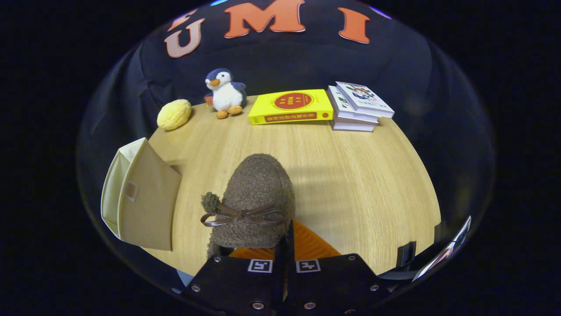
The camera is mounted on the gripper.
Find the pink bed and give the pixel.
The camera can't see the pink bed from here.
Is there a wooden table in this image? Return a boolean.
true
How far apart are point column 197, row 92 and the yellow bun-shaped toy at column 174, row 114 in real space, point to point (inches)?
13.9 inches
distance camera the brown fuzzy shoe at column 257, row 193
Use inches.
5.5 inches
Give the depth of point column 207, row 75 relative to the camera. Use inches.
14.6 inches
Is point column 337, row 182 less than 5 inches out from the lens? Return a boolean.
false
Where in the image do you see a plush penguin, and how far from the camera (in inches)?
column 224, row 93, 16.8 inches
